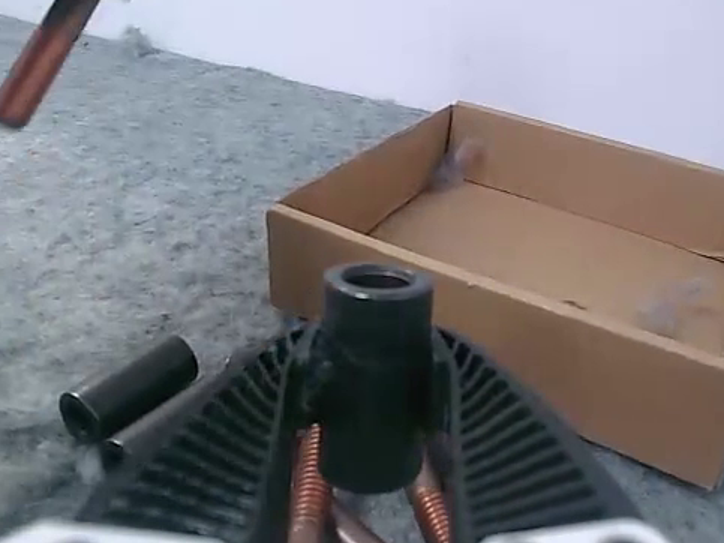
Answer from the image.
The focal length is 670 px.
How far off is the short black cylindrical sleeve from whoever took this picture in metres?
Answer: 0.111
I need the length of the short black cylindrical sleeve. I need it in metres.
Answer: 0.038
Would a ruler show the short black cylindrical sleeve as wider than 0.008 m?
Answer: yes
